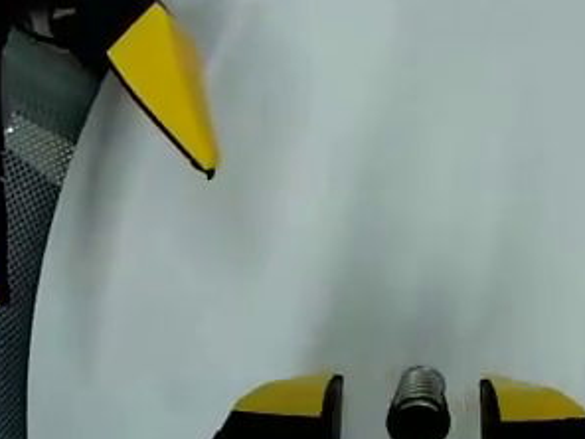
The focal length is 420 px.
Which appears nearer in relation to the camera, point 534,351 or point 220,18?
point 534,351

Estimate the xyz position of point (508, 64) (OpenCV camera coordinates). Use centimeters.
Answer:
(9.1, -6.8, 15.5)

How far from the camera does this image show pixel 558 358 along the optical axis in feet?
0.41

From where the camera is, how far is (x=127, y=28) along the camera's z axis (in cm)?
11.8

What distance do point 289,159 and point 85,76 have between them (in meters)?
0.16

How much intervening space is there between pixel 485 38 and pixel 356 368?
15.2cm

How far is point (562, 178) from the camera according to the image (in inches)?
5.42

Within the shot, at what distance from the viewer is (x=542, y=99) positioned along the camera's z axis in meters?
0.15

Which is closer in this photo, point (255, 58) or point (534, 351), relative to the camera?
point (534, 351)

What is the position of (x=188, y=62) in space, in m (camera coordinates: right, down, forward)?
(-0.034, -0.047, 0.121)

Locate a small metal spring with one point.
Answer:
(416, 414)

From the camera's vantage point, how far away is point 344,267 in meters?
0.16

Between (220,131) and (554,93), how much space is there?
150mm

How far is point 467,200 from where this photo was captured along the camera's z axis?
0.486 ft

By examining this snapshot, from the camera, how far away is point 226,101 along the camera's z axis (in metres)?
0.19

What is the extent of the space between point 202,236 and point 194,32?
11.5 centimetres

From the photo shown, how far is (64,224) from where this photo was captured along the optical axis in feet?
0.69

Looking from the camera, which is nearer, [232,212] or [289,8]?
[232,212]
